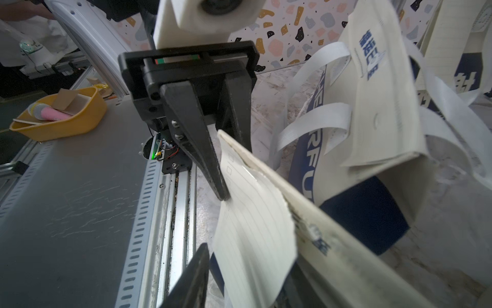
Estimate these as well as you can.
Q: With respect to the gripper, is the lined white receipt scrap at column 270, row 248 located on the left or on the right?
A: right
